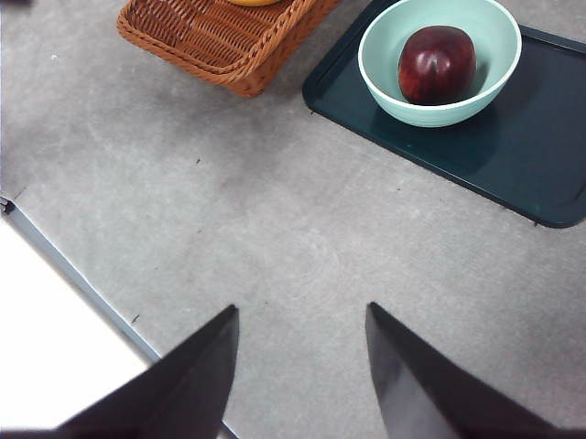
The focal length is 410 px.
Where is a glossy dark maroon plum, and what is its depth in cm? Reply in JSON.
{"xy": [436, 65], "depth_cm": 31.9}
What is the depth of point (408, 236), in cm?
32.7
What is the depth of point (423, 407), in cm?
7.8
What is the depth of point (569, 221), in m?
0.295
